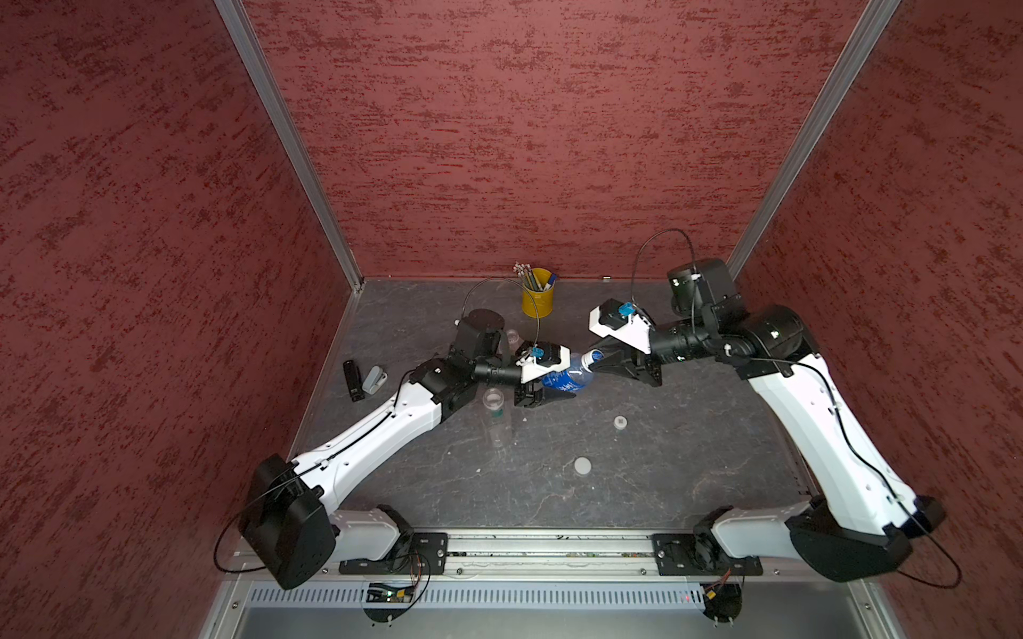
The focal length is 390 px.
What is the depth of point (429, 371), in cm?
56.7
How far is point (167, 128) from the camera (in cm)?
60.5
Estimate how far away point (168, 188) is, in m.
0.606
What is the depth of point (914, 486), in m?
0.667
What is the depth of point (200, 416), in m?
0.670
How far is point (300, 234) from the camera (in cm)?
96.7
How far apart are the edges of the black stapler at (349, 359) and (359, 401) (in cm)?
11.2
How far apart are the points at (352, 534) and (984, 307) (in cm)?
96.4
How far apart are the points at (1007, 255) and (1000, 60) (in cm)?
28.0
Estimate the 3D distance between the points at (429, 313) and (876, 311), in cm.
104.3
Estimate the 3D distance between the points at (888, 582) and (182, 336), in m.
1.318
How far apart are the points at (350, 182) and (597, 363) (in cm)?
82.3
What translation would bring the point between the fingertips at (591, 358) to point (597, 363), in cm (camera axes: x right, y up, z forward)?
0.4, -0.4, -2.9
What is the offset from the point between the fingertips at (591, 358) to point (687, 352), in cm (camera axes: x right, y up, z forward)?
11.2, 1.9, -10.0
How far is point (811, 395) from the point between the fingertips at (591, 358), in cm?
28.9
